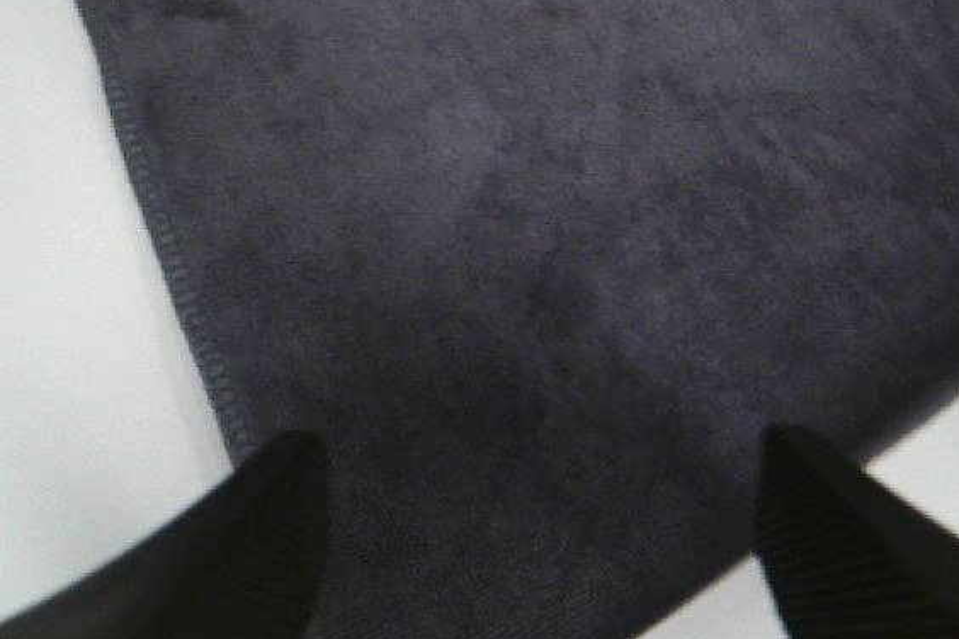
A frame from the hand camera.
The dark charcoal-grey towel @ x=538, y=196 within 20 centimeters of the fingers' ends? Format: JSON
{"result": true}

